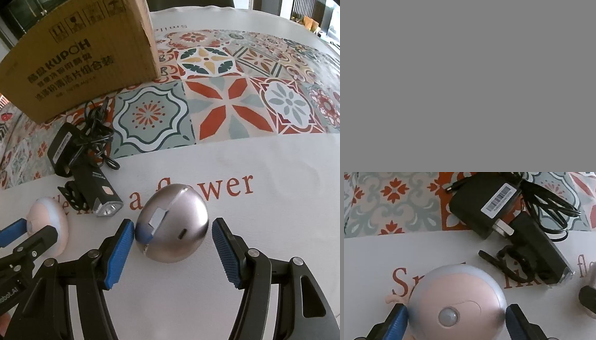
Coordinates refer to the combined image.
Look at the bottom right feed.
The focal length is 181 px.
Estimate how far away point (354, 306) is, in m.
0.134
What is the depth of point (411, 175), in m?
0.173
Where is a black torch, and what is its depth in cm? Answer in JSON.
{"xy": [541, 252], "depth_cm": 13.5}
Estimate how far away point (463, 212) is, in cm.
14.3
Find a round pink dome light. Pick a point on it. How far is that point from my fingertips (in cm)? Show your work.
Where the fingertips would meet: at (456, 308), depth ≈ 13.1 cm
Round pink dome light: at (459, 305), depth ≈ 11.1 cm
Forward = object depth − fingertip depth = 11.1 − 13.1 = -2.0 cm
Right of the fingertips ≈ 0.2 cm
Down from the fingertips ≈ -0.7 cm
Straight-line distance = √(forward² + right² + down²) = √((-2.0)² + 0.2² + (-0.7)²) = 2.1 cm
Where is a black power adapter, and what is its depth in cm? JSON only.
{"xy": [485, 202], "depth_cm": 13.8}
